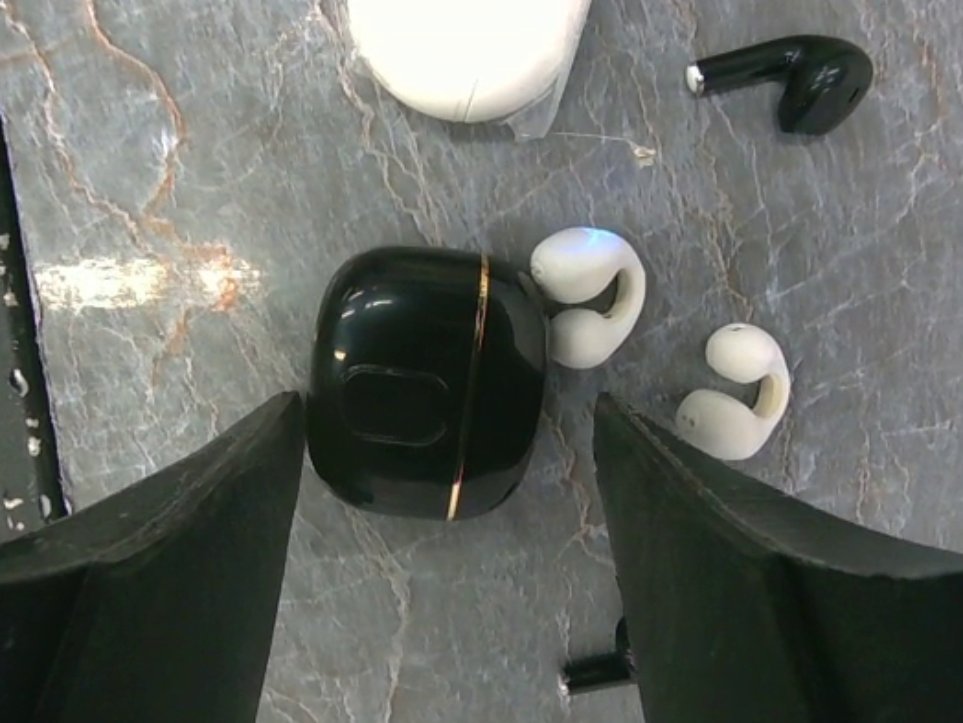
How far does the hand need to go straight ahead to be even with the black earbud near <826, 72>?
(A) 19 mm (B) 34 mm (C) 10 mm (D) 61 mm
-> B
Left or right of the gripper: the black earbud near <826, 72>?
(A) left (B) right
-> B
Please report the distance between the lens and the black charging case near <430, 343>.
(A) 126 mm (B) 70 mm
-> A
